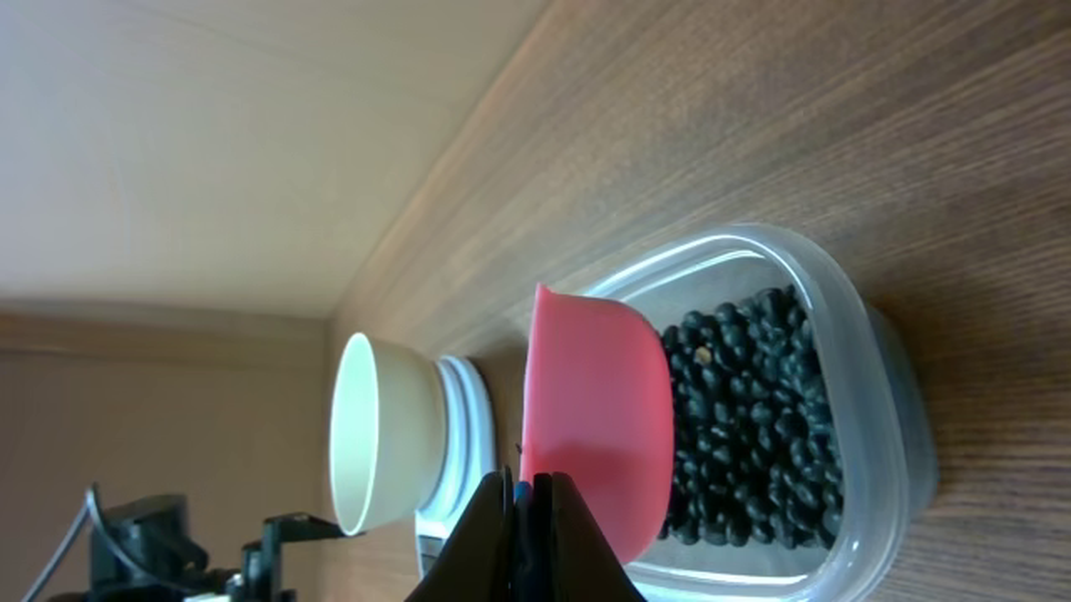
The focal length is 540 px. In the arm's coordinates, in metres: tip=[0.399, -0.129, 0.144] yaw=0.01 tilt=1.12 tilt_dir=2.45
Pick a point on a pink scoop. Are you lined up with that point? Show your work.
Pink scoop: pixel (608, 390)
Going straight down, the gripper lands at: (928, 458)
Offset right in the image ≈ -0.010 m
Offset up in the image ≈ 0.020 m
Image right, in the arm's axes = (cos(yaw), sin(yaw)) = (cos(0.01), sin(0.01)) = (1.000, 0.010)
Image up, in the arm's axes = (-sin(yaw), cos(yaw)) = (-0.010, 1.000)
Move = offset right * image right + offset up * image up = -0.010 * (1.000, 0.010) + 0.020 * (-0.010, 1.000) = (-0.010, 0.020) m
New position = tip + move = (0.399, -0.129) + (-0.010, 0.020) = (0.389, -0.109) m
Length of the move = sqrt((-0.010)^2 + 0.020^2) = 0.022 m
Lined up (within 0.02 m)? 0.022 >= 0.02, so no
